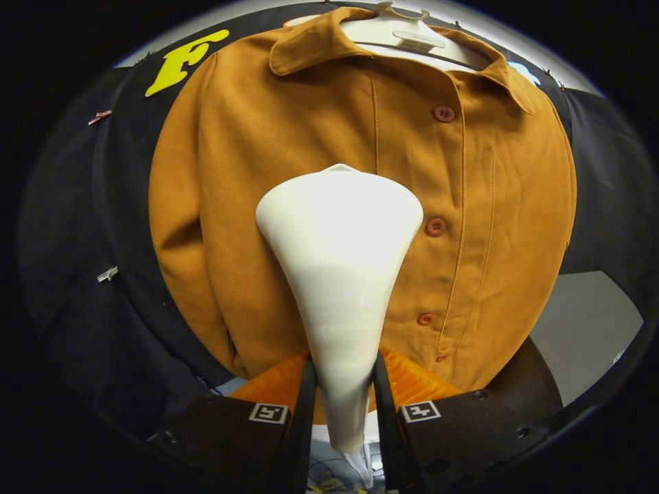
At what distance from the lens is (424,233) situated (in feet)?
0.455

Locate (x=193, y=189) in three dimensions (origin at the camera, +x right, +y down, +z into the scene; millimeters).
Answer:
(-103, -51, 142)

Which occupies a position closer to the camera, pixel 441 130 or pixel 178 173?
pixel 441 130

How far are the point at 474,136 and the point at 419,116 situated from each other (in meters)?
0.042

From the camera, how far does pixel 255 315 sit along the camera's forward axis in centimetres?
16.0

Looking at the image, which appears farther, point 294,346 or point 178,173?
point 294,346

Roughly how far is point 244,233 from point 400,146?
4.56 inches

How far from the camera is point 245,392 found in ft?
0.248

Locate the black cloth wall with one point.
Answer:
(107, 227)

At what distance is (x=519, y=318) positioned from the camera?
157 mm

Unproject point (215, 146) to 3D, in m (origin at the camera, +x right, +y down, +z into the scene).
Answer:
(-0.078, -0.078, 0.123)

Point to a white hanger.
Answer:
(412, 38)

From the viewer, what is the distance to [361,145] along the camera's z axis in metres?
0.120

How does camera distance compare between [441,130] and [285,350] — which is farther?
[285,350]

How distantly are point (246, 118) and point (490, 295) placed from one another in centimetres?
23.6

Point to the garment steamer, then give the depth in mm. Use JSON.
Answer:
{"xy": [340, 275], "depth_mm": 105}

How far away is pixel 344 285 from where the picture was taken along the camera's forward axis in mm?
105

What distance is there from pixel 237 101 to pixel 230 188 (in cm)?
7.1

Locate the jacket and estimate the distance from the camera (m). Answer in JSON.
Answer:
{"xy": [285, 171], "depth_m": 0.126}

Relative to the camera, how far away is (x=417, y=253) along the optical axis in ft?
0.473

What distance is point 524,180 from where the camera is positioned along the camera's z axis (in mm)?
112
